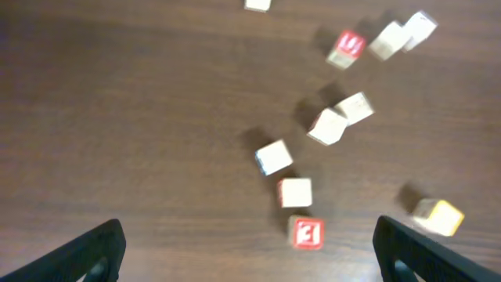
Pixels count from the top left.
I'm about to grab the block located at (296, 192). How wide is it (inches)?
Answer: around 1.5 in
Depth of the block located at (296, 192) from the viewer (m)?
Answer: around 0.284 m
